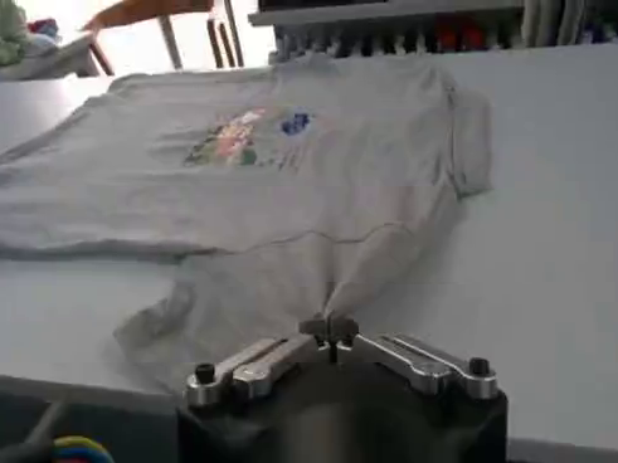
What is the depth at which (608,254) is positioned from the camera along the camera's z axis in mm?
293

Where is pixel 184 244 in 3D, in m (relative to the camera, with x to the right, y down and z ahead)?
(-0.104, 0.011, 0.352)

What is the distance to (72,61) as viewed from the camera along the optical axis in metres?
1.11

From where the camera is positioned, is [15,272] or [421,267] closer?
[421,267]

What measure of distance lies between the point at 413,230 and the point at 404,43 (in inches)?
49.47

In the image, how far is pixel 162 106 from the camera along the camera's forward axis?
0.62m

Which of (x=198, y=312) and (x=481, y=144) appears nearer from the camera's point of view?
(x=198, y=312)

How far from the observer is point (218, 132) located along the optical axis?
52.4cm

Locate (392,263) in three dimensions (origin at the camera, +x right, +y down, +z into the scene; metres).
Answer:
(0.061, 0.024, 0.304)

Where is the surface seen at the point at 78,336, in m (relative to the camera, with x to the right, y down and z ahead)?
(-0.164, 0.075, 0.297)

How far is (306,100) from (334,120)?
80 millimetres

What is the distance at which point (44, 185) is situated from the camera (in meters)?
0.48

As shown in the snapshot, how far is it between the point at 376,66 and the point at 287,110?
0.599 feet

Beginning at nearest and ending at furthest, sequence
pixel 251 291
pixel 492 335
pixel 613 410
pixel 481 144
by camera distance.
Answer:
pixel 613 410, pixel 492 335, pixel 251 291, pixel 481 144

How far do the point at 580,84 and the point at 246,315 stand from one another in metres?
0.50

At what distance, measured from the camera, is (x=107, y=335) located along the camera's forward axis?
29.4cm

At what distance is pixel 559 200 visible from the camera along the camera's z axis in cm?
34.5

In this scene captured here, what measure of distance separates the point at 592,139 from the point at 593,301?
0.745 ft

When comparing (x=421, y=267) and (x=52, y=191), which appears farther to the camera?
(x=52, y=191)

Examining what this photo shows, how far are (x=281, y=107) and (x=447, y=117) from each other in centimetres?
21.5

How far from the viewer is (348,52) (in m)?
1.40

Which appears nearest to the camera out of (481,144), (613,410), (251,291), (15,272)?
(613,410)

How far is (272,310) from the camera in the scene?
280 mm
